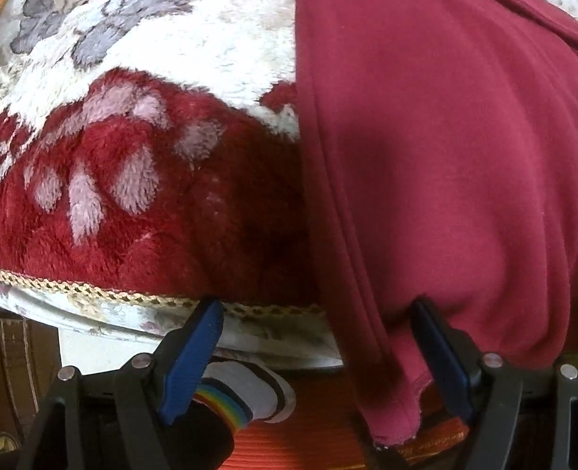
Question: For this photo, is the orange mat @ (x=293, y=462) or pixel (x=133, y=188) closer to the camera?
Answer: pixel (x=133, y=188)

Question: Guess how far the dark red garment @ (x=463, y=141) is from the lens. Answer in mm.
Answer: 104 mm

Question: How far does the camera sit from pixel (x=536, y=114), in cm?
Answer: 11.0 cm

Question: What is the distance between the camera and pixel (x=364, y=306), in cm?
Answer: 9.2 cm

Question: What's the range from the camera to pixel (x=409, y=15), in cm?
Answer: 11.6 cm

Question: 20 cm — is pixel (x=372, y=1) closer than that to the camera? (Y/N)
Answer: Y

